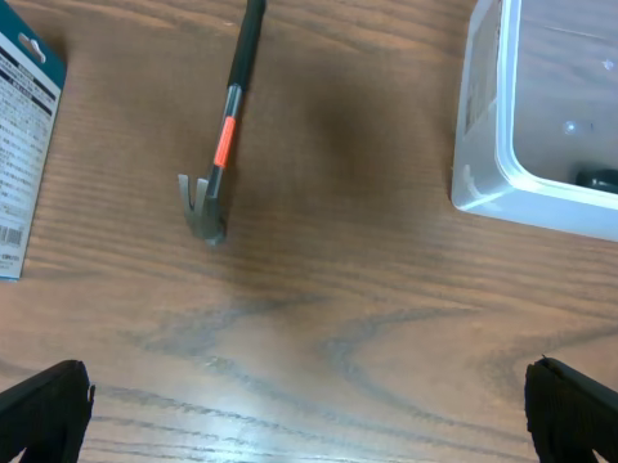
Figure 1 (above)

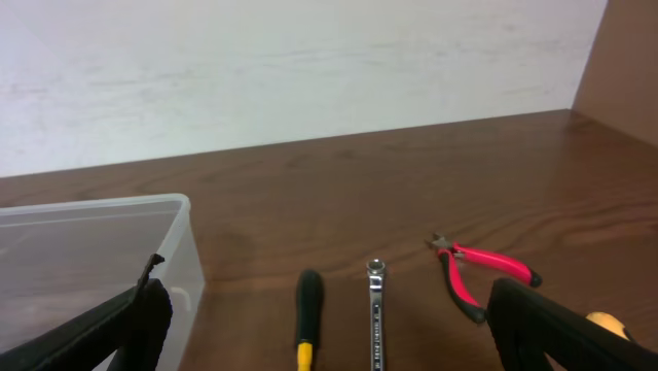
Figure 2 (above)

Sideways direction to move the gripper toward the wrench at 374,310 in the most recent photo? right
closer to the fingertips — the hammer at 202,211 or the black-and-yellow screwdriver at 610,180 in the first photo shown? hammer
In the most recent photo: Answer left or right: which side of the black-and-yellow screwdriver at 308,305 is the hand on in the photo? right
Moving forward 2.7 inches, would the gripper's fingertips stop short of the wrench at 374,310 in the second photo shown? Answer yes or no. yes
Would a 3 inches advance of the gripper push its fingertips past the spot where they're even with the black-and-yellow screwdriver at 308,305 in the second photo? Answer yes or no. no
